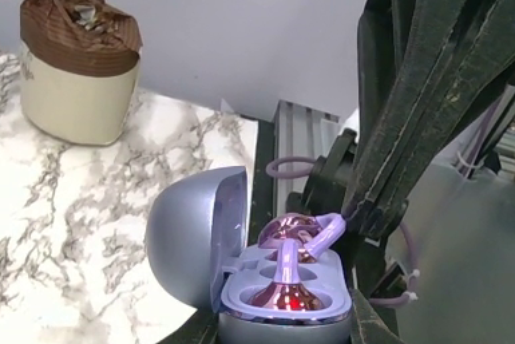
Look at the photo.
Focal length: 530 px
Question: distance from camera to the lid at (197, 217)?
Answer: 5 in

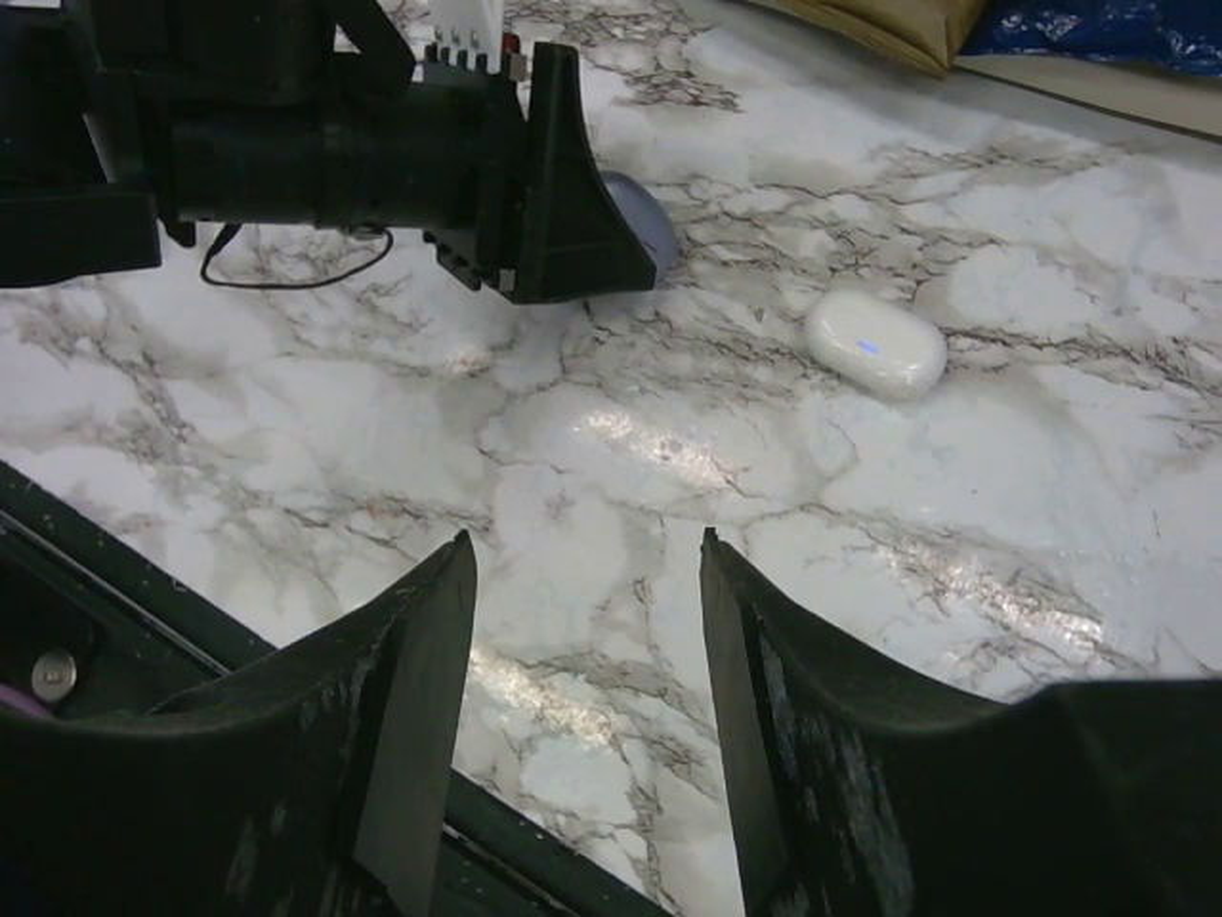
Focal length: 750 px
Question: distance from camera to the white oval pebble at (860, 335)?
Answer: 14 in

